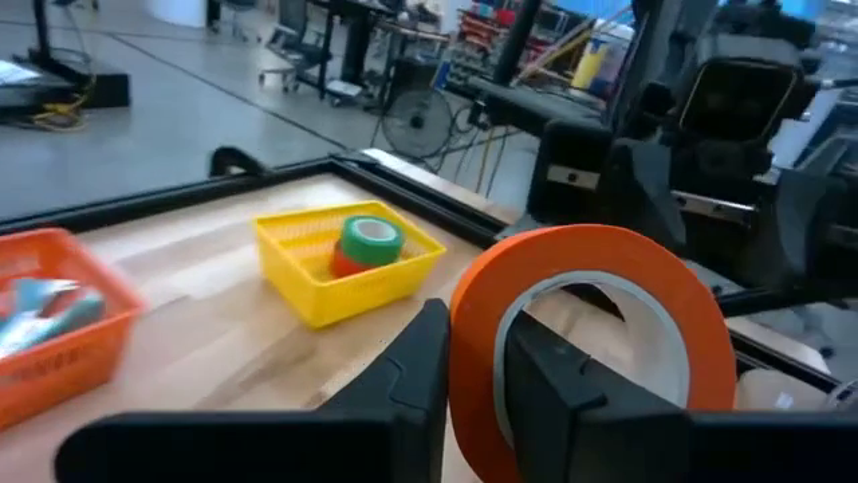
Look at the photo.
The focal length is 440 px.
Is the orange roll at pixel (472, 389) less than 0.4 inches from the gripper's fingertips?
1) Yes
2) No
Answer:
2)
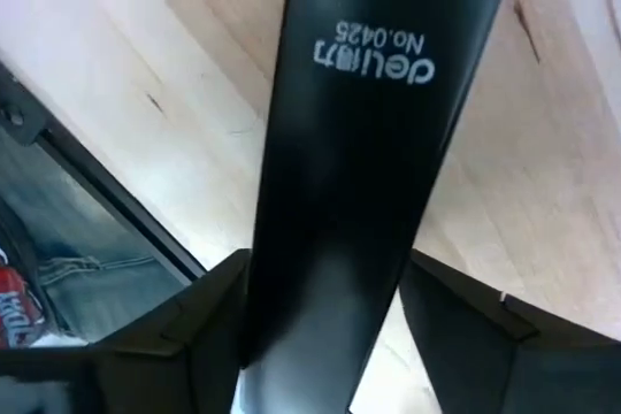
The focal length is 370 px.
Is the stapler at pixel (358, 173) less than 0.74 inches from the gripper's fingertips?
1) No
2) Yes
Answer:
1)
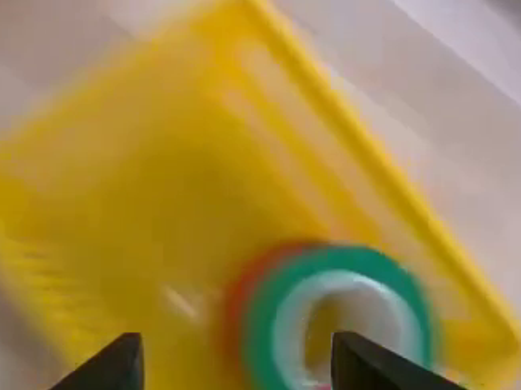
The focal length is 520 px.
Is the green tape roll at pixel (262, 344) less than 2 inches from the gripper's fingertips?
1) No
2) Yes
Answer:
1)
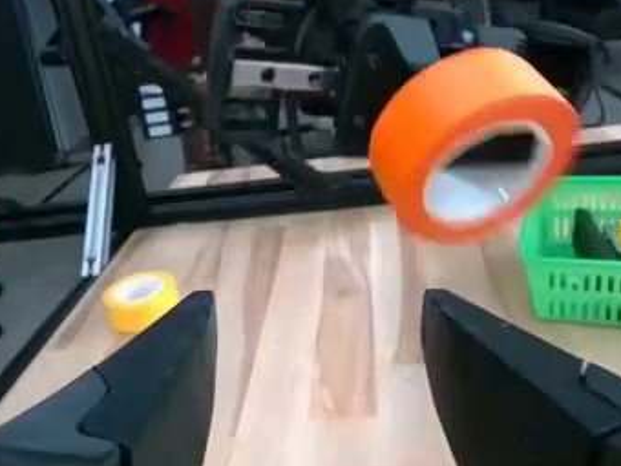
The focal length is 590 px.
Is the green basket at pixel (618, 284) less than 30 inches from the gripper's fingertips?
1) Yes
2) No
Answer:
1)
